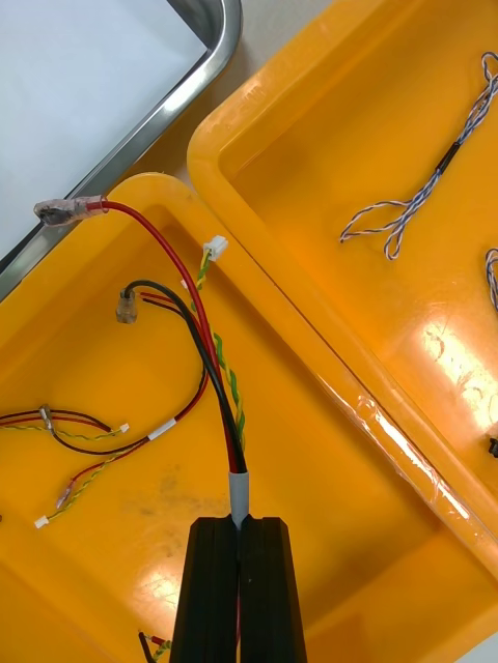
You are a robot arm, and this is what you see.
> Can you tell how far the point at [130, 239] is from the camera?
0.234 metres
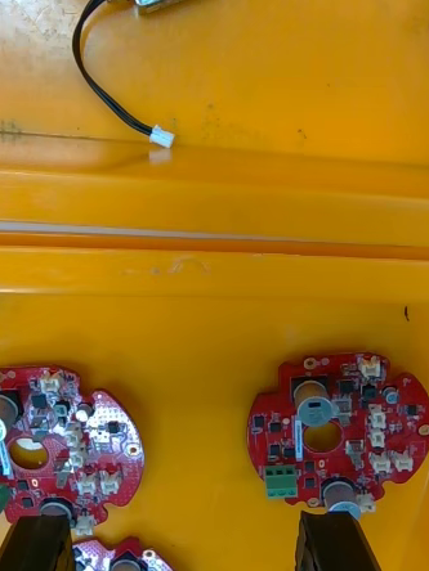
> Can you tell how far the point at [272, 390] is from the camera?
0.248 metres
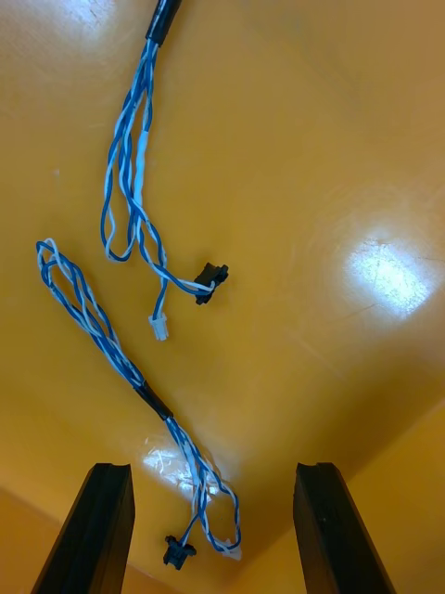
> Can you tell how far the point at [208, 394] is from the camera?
0.144 metres
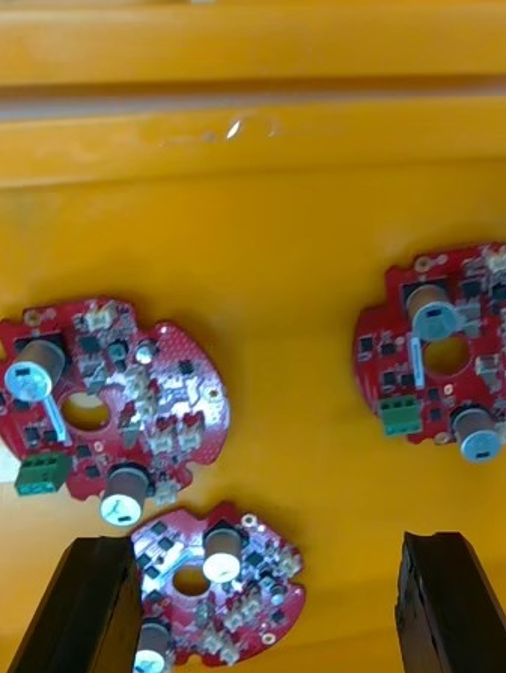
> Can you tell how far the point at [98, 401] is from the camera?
0.233 metres
